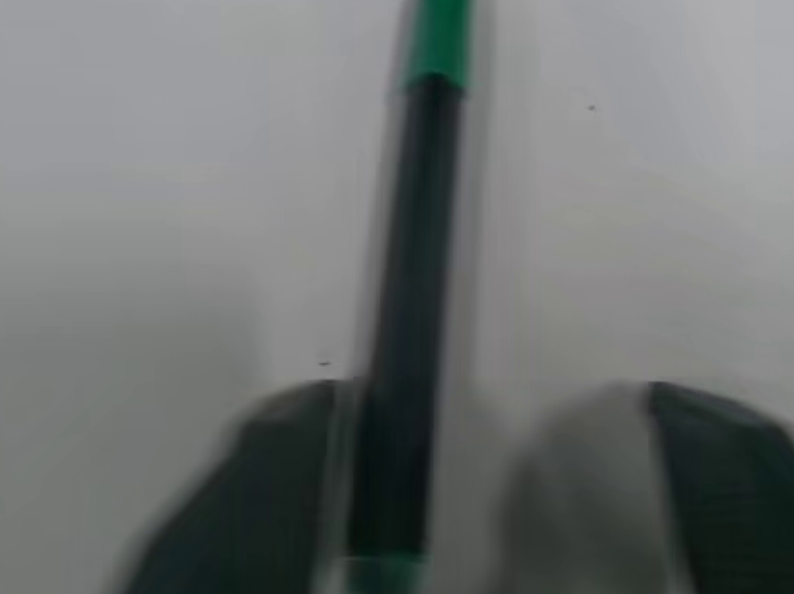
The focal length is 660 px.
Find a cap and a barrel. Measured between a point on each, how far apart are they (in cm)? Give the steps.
Cap: at (441, 24), depth ≈ 12.1 cm
Barrel: at (399, 368), depth ≈ 10.2 cm
Offset across the image ≈ 6.4 cm
Depth offset = 12.1 − 10.2 = 1.9 cm
Straight-line distance = √(offset across the image² + depth offset²) = √(6.4² + 1.9²) = 6.7 cm
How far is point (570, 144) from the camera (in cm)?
11.7
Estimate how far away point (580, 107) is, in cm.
12.0
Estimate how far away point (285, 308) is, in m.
0.11
